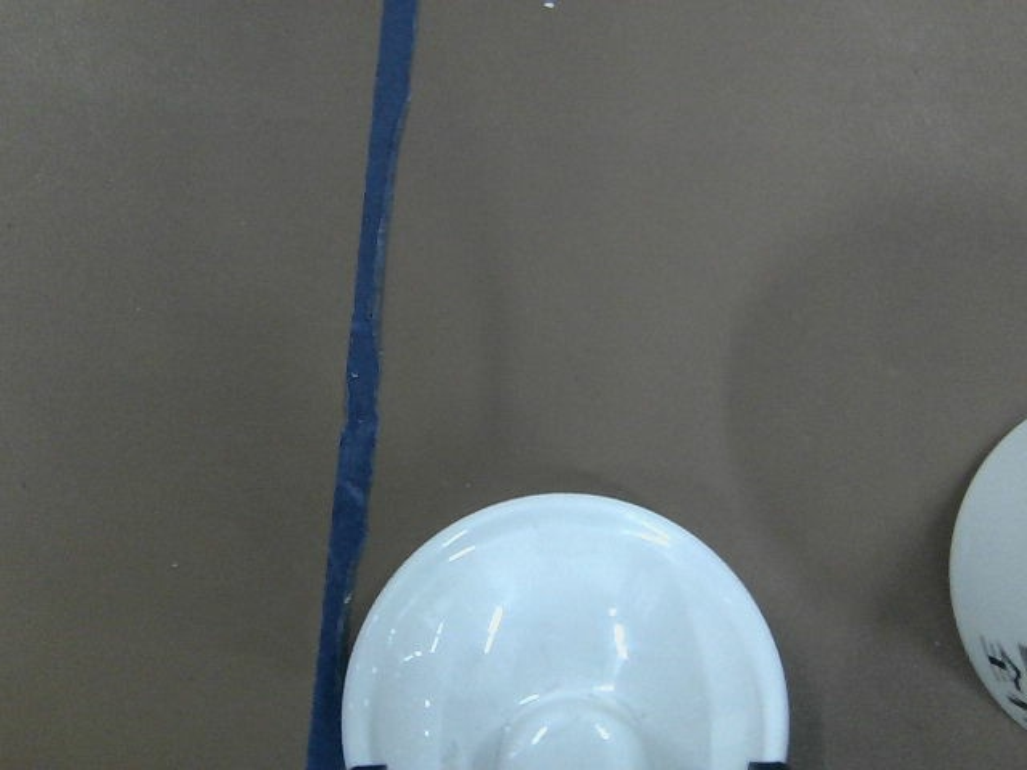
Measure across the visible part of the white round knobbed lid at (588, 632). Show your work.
Physical span ≈ 10.1 cm
Edges: (360, 632), (769, 632)
Apparent span = 769 − 360 = 409 px
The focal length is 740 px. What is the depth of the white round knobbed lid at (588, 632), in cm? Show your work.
Distance = focal length × physical span ÷ apparent span = 740 × 10.1 ÷ 409 = 18.3 cm
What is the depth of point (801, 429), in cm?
19.9
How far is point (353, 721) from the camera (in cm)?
18.1
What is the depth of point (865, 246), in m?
0.201
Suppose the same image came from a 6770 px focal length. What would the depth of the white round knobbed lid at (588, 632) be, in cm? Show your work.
Distance = focal length × physical span ÷ apparent span = 6770 × 10.1 ÷ 409 = 167.2 cm
